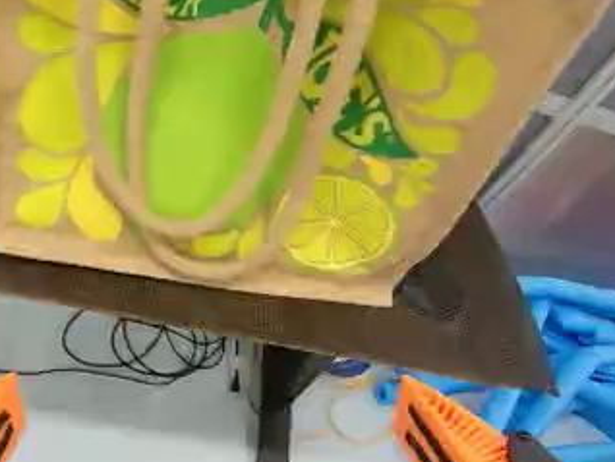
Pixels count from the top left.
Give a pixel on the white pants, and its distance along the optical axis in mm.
I can't spot any white pants.
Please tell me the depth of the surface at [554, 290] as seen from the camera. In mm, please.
1319 millimetres.
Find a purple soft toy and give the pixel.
The camera can't see the purple soft toy from here.
